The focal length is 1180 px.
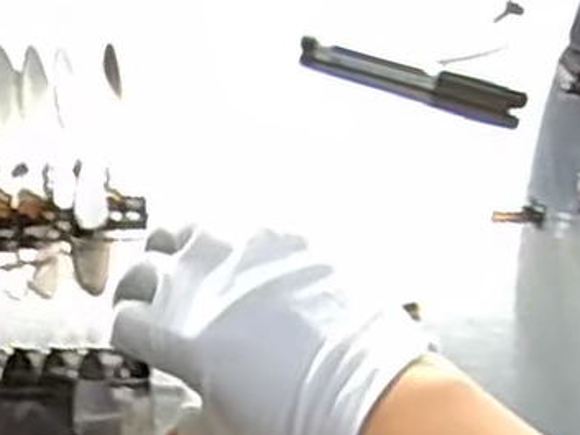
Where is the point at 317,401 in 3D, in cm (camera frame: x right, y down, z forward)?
(1.0, 6.4, 40.5)

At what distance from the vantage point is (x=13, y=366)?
38.4 centimetres

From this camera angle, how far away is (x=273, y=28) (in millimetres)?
770

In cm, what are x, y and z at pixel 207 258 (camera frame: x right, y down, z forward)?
(-3.1, 1.5, 44.0)

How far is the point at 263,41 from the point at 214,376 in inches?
15.23

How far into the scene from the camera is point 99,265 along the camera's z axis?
0.463m

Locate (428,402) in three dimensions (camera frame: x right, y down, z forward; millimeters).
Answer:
(45, 60, 383)

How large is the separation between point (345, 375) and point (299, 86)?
0.378 m

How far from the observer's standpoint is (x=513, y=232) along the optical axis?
2.670 feet

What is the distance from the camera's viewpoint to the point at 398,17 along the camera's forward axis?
2.526ft

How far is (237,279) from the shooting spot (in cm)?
43.0

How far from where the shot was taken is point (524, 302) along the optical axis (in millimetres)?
825

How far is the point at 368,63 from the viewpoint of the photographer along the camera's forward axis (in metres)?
0.690

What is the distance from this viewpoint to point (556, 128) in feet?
2.524
